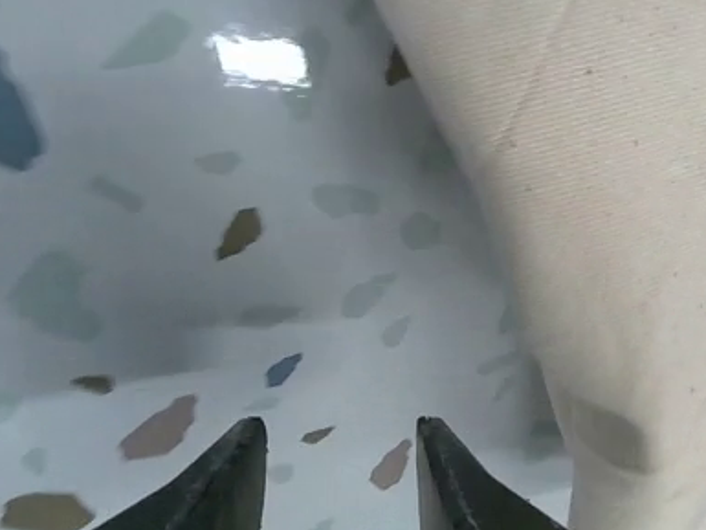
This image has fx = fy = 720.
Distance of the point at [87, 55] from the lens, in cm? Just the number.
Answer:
11.8
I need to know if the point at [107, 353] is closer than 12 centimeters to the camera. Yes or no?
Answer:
No
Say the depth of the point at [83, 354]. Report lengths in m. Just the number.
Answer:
0.148
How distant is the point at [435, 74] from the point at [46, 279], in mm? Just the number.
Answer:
82
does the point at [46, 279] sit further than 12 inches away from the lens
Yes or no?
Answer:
No
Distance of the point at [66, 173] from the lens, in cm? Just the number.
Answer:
12.7
